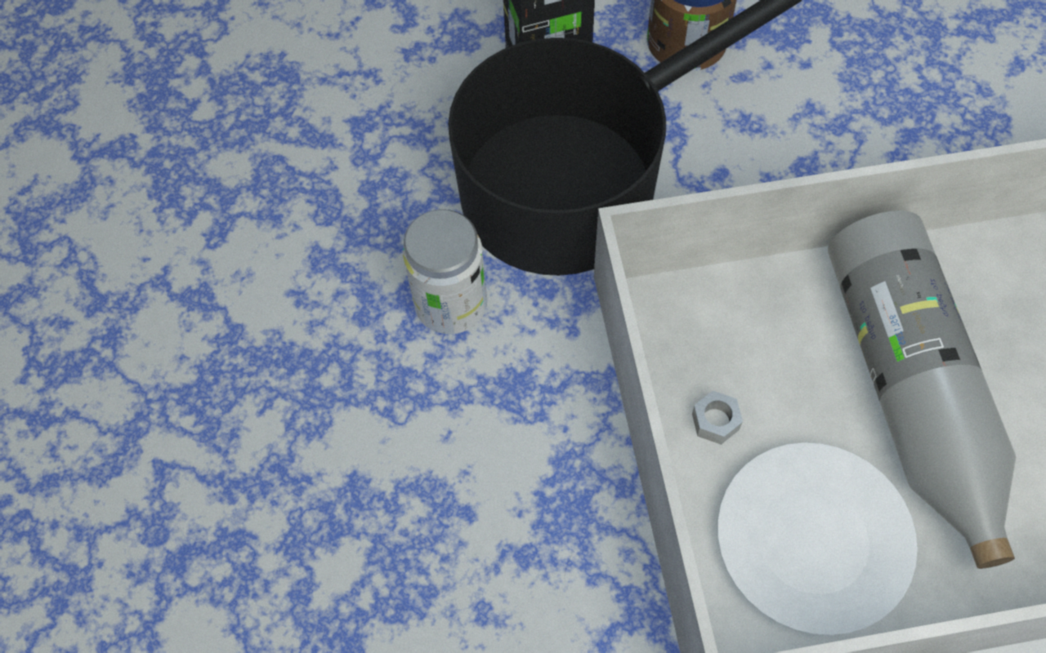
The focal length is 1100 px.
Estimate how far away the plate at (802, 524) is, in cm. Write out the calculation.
Actual span ≈ 16.4 cm
Edge pixels: (744, 466), (889, 611)
Apparent span = √((889 - 744)² + (611 - 466)²) = 205 px
Distance = focal length × actual span / apparent span = 1100 × 16.4 / 205 = 88.0 cm
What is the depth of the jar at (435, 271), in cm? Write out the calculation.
Actual span ≈ 6.6 cm
Edge pixels: (407, 275), (483, 267)
Apparent span = √((483 - 407)² + (275 - 267)²) = 76 px
Distance = focal length × actual span / apparent span = 1100 × 6.6 / 76 = 95.5 cm
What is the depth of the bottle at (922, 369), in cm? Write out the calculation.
Actual span ≈ 31.6 cm
Edge pixels: (862, 219), (1000, 564)
Apparent span = √((1000 - 862)² + (564 - 219)²) = 372 px
Distance = focal length × actual span / apparent span = 1100 × 31.6 / 372 = 93.4 cm
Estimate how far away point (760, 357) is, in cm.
102.0
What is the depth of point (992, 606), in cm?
91.2
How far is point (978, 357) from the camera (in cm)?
101.5
